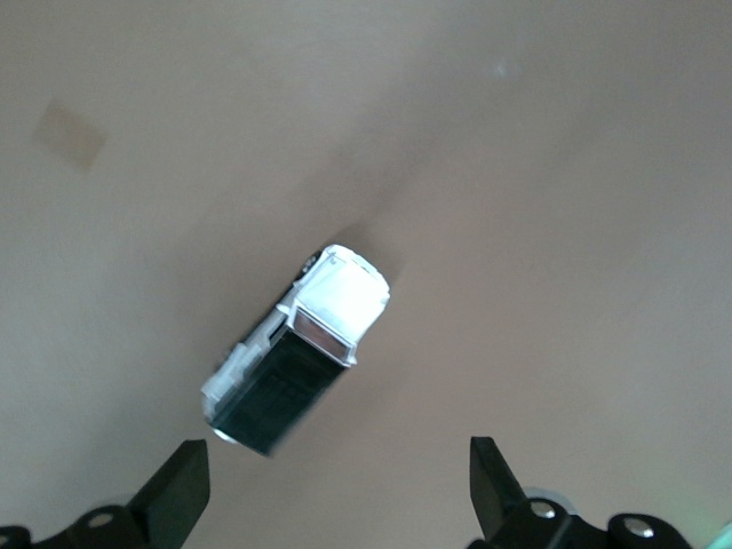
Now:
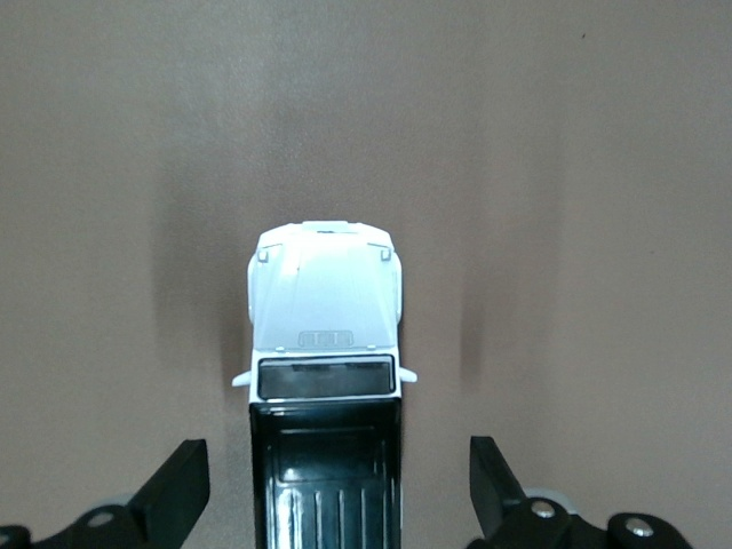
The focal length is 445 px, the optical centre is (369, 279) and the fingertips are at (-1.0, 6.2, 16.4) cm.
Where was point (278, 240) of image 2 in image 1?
[344, 259]
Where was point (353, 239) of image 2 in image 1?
[374, 282]
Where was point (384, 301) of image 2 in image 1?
[367, 320]
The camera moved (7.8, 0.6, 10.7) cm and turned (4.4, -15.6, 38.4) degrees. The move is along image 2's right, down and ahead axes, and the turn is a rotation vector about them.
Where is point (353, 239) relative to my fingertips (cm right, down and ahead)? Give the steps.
Match in image 1: (374, 282)
Lens distortion: small
With the camera's turn undone = (374, 282) rotated by (-4.4, 15.6, -38.4) degrees = (502, 270)
Shift in x = 502 - 353 = 149 px
Pixels from centre = 502 - 369 = 133 px
Depth = (focal length * move right - pixels from centre * move ahead) / shift = (445 * 7.8 - 133 * 10.7) / 149 = (3471 - 1423.1) / 149 = 2047.9 / 149 = 13.7 cm
Right of the camera = (x - centre x) * depth / focal length = (353 - 369) * 13.7 / 445 = -0.5 cm
Down from the camera = (y - centre y) * depth / focal length = (239 - 279) * 13.7 / 445 = -1.2 cm
Offset = (right, down, depth) - fingertips = (-0.5, -1.2, 13.7) - (-1.0, 6.2, 16.4) = (0.5, -7.4, -2.7) cm
Between the fingers? no
